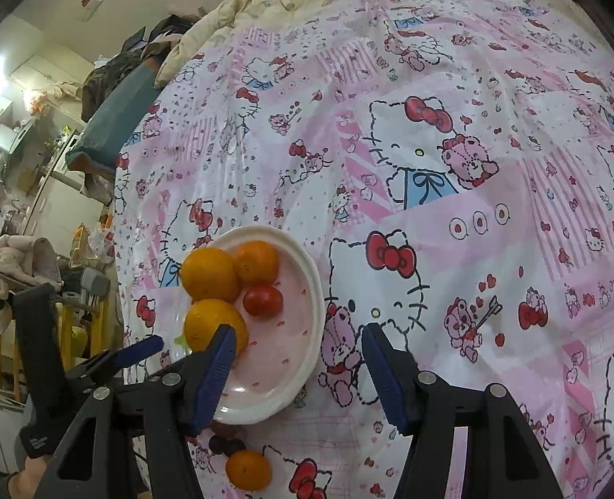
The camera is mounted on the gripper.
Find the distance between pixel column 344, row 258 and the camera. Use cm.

21.0 cm

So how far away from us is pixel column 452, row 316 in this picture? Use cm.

16.5 cm

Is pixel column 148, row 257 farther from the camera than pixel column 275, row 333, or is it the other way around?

pixel column 148, row 257

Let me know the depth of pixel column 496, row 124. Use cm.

16.9 cm

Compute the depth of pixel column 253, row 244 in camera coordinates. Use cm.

23.9 cm

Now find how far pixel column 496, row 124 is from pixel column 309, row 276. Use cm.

22.8 cm

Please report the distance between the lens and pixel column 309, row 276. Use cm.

21.3 cm

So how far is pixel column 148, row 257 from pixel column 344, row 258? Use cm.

30.0 cm

